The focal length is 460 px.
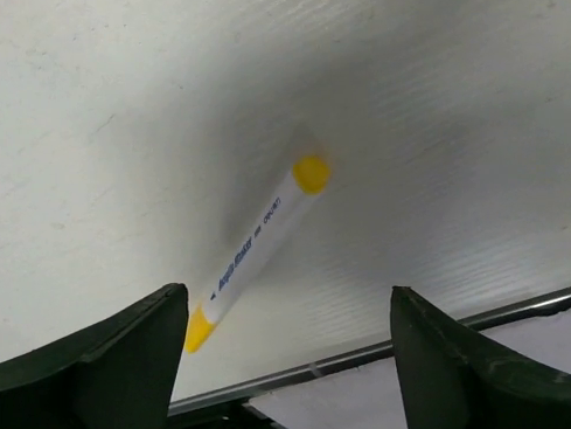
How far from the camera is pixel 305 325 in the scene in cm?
21.3

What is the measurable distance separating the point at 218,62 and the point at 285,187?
4.7 centimetres

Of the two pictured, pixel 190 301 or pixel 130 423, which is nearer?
pixel 130 423

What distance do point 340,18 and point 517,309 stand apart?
0.15 metres

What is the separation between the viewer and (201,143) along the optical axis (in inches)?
5.98

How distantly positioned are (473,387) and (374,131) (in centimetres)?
9.1

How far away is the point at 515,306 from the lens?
19.3 centimetres

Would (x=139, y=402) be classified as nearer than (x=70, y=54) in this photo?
Yes

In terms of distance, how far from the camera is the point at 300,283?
194 mm

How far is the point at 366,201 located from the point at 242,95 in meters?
0.06

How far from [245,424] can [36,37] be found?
24.0 cm

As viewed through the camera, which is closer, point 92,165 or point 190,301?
point 92,165

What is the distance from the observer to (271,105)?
0.463 ft

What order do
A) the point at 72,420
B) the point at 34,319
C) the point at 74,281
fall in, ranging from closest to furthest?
the point at 72,420, the point at 74,281, the point at 34,319

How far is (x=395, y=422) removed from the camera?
0.27m

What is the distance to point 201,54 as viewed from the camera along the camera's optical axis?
0.13m

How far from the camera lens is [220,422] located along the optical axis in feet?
0.92

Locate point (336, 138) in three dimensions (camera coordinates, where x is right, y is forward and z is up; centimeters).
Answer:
(1.6, 14.6, 2.4)

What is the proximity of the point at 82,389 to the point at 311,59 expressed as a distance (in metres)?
0.10

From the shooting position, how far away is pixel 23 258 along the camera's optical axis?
0.647ft

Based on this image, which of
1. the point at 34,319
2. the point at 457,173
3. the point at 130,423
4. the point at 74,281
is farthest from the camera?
the point at 34,319

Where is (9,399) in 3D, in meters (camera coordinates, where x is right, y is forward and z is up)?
(-0.037, 0.061, -0.025)

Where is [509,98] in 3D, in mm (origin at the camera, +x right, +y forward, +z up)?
(65, 133, 34)
